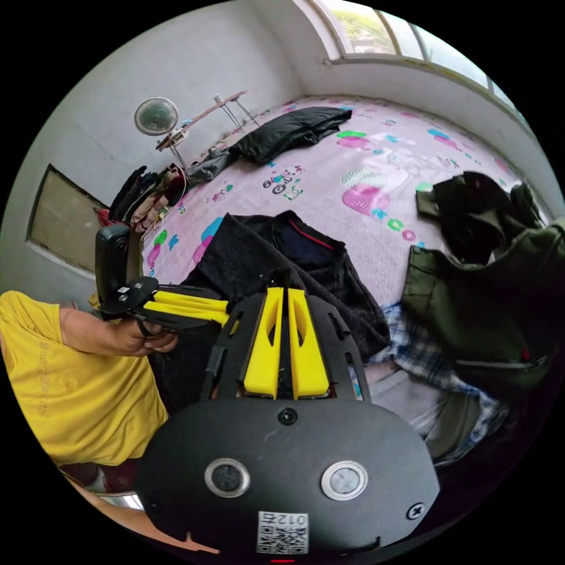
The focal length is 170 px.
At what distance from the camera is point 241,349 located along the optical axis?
7.2 centimetres

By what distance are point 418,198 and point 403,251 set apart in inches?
8.25

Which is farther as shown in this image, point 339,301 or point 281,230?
point 281,230

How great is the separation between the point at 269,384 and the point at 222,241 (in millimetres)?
546

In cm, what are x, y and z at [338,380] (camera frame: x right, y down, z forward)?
(2.3, 3.8, 6.0)

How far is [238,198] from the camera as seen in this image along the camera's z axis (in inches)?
25.76

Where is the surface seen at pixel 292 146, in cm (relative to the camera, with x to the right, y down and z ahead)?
(4.3, -71.1, 65.1)

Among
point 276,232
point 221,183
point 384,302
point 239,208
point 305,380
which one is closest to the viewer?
point 305,380

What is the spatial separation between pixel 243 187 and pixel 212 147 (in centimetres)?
78.5

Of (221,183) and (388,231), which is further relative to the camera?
(221,183)

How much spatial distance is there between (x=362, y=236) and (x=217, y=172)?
0.966 m

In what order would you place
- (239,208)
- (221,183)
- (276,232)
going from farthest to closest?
1. (221,183)
2. (239,208)
3. (276,232)

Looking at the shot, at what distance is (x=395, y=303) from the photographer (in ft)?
1.011

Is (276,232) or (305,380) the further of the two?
(276,232)

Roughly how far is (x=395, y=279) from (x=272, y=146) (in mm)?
778

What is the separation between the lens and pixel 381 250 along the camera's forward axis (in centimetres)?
37.1

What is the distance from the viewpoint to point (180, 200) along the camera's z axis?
933 millimetres

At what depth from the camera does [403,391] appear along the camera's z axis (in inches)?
8.76

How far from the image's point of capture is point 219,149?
36.33 inches

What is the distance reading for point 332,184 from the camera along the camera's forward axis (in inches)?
19.61

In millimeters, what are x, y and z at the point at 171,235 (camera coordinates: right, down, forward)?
(-634, -297, 785)

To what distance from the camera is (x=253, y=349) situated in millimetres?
73

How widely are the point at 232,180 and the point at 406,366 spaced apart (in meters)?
1.011
